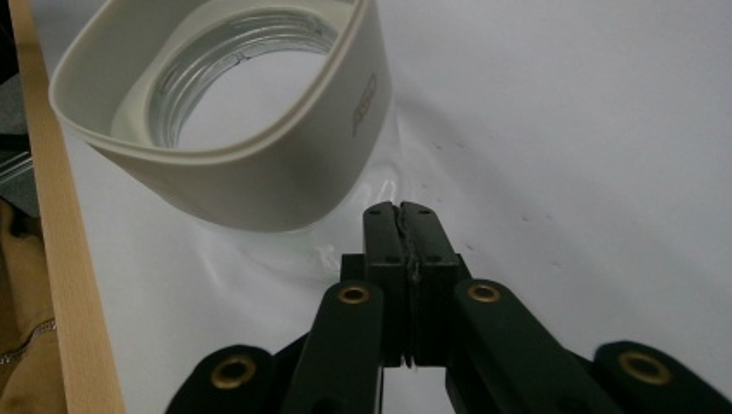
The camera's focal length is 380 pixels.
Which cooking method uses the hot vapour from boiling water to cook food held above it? Steaming
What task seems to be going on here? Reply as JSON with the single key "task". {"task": "possibly reaching for the off-white plastic object"}
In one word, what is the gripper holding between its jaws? Nothing
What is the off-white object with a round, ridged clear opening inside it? A hollow plastic container or housing
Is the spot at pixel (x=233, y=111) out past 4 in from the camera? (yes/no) yes
